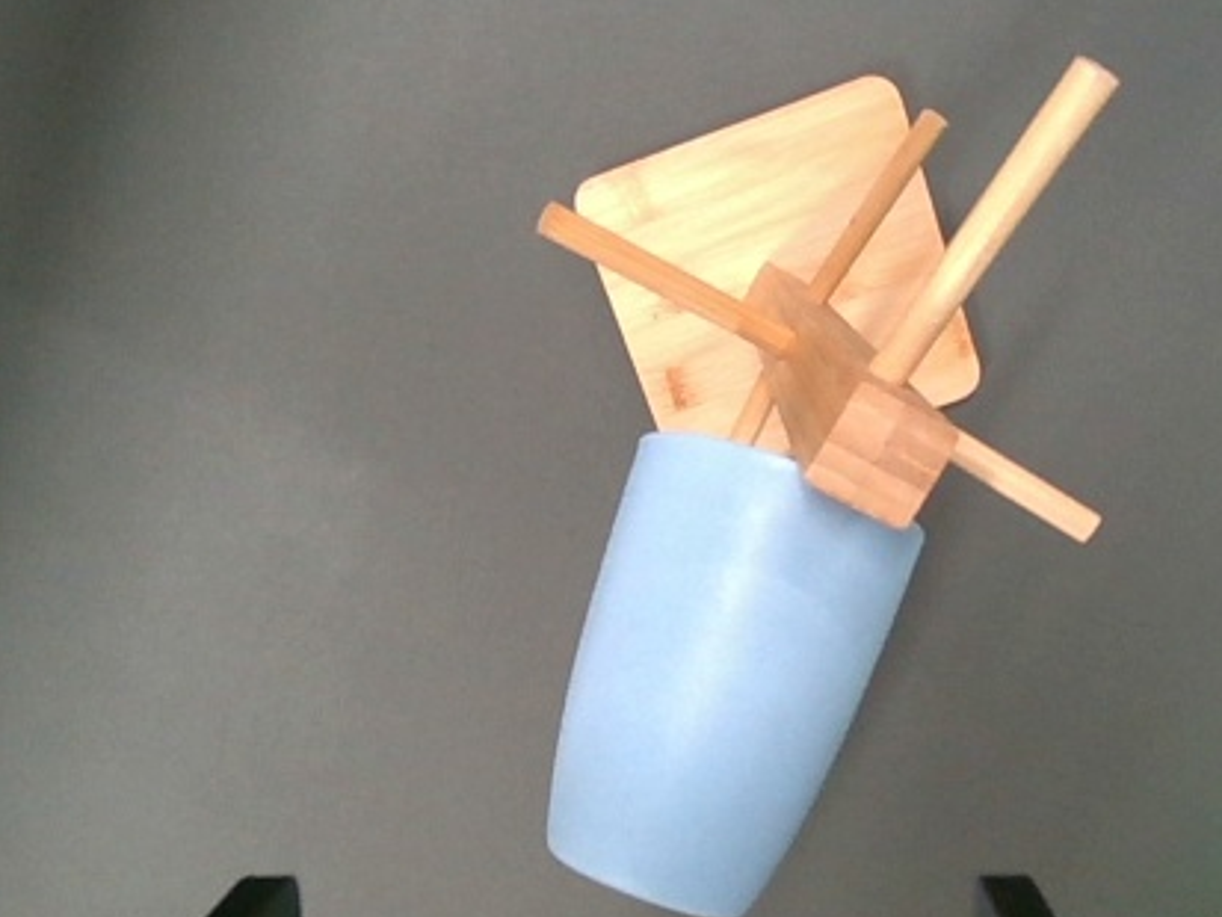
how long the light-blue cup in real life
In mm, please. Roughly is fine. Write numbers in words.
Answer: One hundred six millimetres.
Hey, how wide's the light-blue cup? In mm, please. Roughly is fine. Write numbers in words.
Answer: Sixty-eight millimetres.
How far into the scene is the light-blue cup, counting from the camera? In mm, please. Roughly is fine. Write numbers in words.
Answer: Two hundred sixty-two millimetres.
